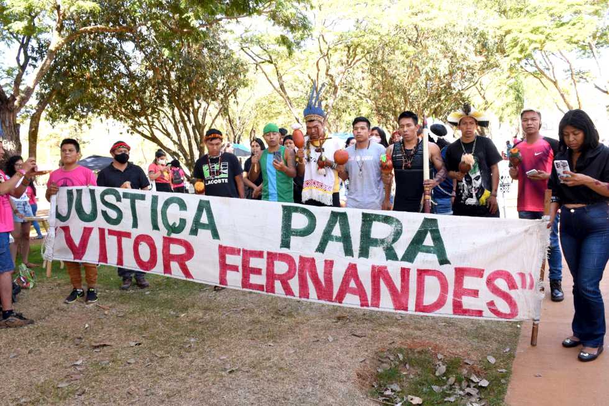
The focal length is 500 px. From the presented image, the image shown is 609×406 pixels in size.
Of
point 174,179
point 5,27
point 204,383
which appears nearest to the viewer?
point 204,383

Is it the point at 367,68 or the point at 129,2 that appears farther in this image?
the point at 367,68

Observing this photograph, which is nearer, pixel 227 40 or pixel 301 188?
pixel 301 188

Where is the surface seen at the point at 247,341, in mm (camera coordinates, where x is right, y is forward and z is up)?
(-523, 4539, -1255)

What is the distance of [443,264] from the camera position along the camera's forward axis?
409cm

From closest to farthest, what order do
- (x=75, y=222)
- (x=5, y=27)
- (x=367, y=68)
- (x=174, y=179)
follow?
(x=75, y=222), (x=5, y=27), (x=174, y=179), (x=367, y=68)

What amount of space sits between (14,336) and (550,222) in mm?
4990

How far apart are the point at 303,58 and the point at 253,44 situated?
2.48 m

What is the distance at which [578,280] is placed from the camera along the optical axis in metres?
3.93

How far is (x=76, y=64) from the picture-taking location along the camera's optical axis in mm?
12812

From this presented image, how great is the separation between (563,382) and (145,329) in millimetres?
3690

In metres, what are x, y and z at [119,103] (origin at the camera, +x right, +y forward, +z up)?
(-5.87, 15.80, 3.15)

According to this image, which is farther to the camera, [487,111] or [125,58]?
[487,111]

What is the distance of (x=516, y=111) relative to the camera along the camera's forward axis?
106 ft

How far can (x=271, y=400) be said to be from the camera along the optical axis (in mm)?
3482

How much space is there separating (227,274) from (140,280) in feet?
7.32

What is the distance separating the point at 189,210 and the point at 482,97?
1062 inches

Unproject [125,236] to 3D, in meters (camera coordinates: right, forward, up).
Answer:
(-1.91, 5.33, -0.36)

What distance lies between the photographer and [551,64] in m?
21.7

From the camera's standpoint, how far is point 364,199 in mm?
5152

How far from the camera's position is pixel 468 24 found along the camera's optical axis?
1966 centimetres

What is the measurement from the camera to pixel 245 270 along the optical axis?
15.5 ft

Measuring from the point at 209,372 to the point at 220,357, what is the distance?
290 millimetres
